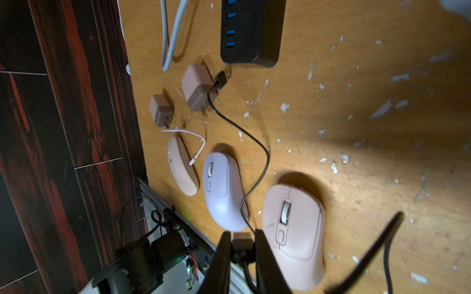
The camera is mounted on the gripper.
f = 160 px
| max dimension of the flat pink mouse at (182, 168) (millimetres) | 106 |
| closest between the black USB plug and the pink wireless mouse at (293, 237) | black USB plug |
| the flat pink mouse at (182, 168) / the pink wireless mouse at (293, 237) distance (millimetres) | 211 |
